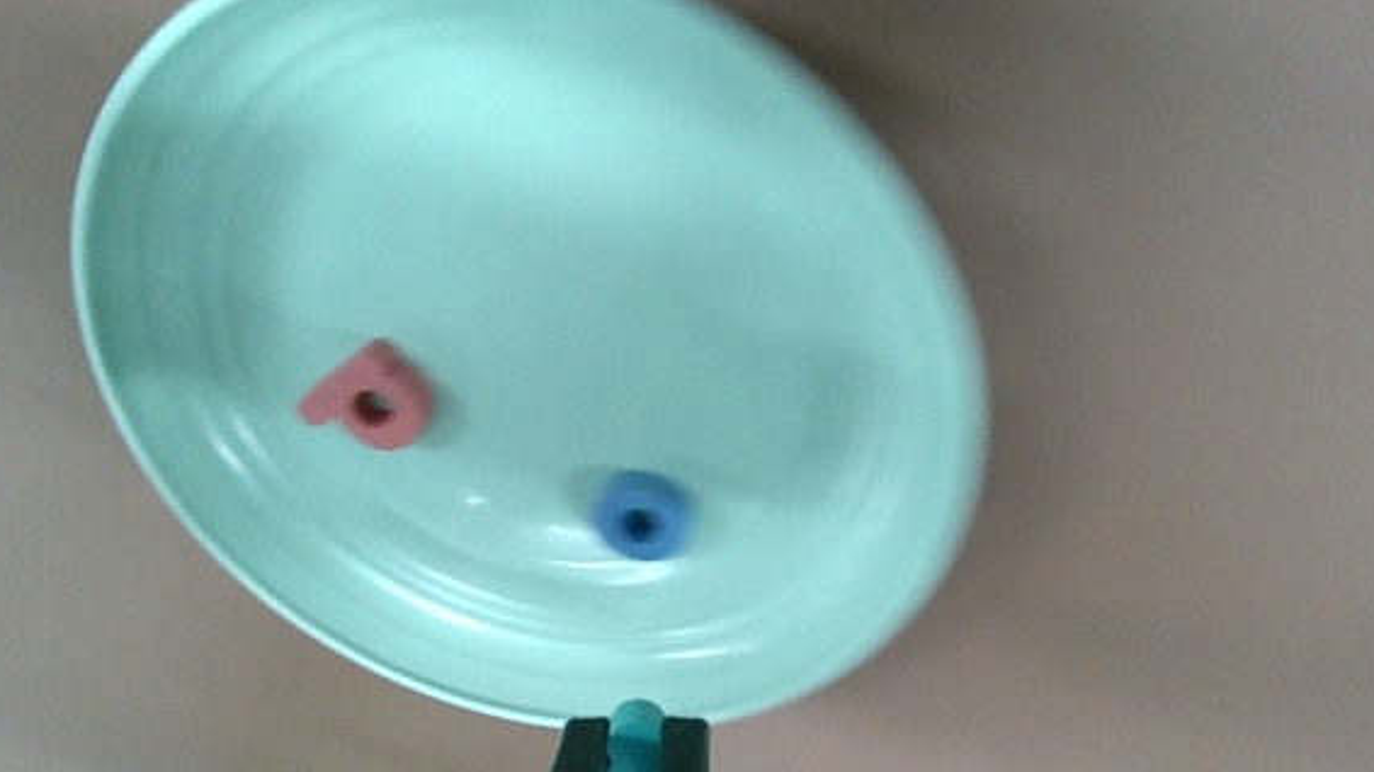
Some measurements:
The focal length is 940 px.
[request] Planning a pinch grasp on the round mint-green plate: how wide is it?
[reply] My estimate is 7.6 in.
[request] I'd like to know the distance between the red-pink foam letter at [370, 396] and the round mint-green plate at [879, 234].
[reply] Looks like 5.2 in.
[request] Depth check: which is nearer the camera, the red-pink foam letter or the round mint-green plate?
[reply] The round mint-green plate.
